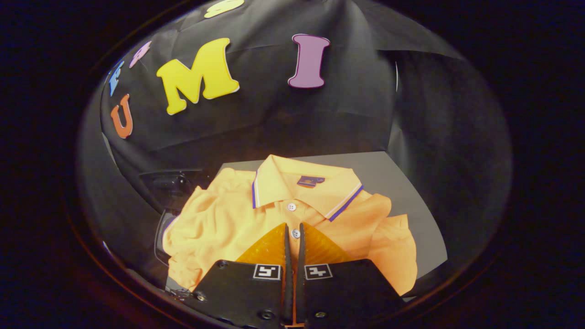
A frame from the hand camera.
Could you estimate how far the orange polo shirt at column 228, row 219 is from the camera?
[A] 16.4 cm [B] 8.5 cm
[A]
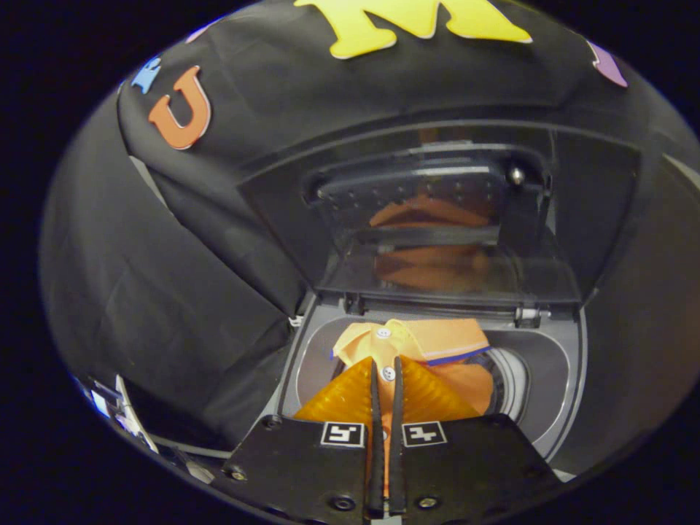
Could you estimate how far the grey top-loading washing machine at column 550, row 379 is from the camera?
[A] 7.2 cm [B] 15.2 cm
[B]
